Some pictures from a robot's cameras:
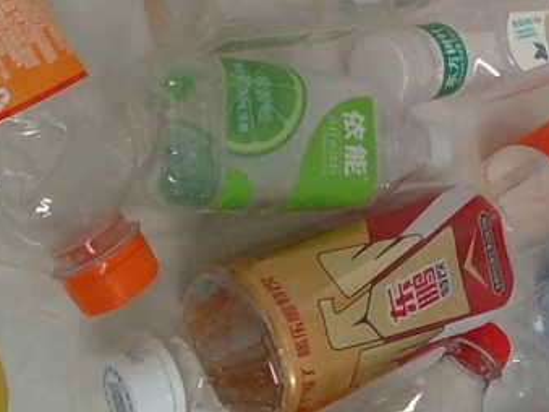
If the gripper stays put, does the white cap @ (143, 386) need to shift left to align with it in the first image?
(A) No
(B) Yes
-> (A) No
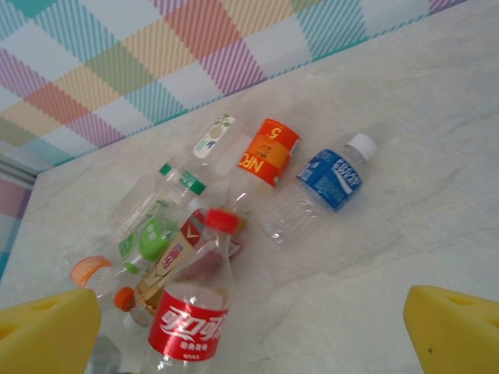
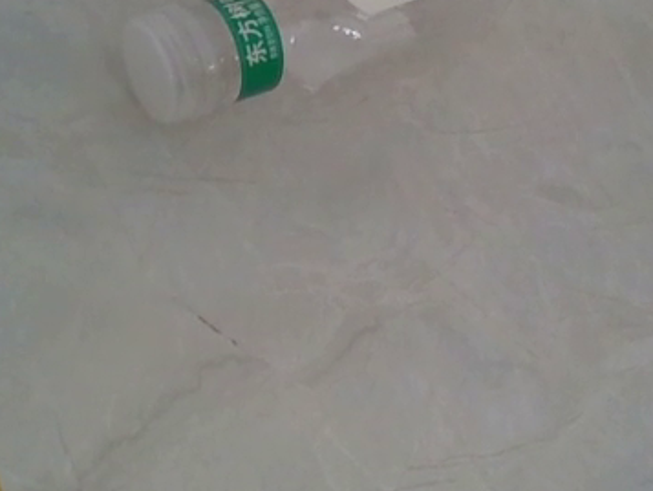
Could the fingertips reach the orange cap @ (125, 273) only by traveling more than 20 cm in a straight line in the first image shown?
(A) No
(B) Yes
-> (A) No
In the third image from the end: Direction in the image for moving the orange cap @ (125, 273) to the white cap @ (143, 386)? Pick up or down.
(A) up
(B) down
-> (B) down
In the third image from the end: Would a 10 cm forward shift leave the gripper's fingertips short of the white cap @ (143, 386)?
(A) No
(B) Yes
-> (A) No
